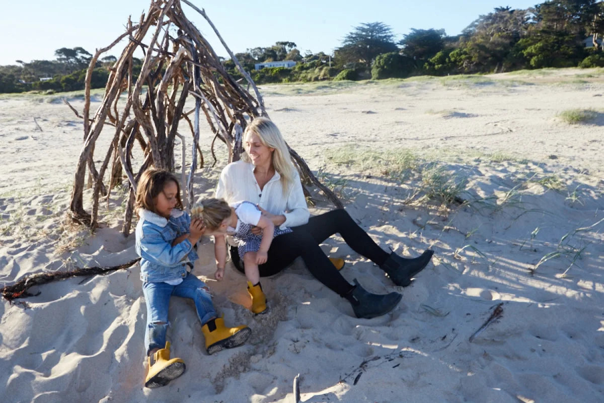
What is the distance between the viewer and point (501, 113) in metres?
7.87

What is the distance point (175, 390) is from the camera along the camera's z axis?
208 cm

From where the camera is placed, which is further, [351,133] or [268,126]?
[351,133]

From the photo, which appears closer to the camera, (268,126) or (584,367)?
(584,367)

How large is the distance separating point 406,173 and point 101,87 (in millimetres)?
18459

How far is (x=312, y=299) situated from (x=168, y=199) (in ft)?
3.28

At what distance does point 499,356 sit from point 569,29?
2605 centimetres

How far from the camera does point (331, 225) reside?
272 centimetres

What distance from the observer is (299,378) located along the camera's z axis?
204 cm

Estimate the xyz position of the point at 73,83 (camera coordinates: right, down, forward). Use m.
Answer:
(-10.19, -5.24, 19.56)

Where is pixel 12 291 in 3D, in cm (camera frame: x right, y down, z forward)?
(-173, 54, 263)

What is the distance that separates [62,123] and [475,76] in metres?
12.0

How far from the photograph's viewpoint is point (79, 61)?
32.2 meters

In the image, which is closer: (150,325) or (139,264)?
(150,325)

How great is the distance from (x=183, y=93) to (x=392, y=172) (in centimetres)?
201

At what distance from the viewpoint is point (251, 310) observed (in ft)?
8.14

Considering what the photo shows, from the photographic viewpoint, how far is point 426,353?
2.13 m

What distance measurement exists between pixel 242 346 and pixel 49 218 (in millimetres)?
2323

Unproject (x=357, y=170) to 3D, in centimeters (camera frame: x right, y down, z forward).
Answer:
(55, -31, 437)

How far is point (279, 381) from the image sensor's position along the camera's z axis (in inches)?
80.9

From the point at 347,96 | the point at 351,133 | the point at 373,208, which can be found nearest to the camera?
the point at 373,208

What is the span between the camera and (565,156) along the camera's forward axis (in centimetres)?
469

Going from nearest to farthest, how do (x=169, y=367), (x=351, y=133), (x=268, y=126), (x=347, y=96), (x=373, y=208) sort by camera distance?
(x=169, y=367)
(x=268, y=126)
(x=373, y=208)
(x=351, y=133)
(x=347, y=96)
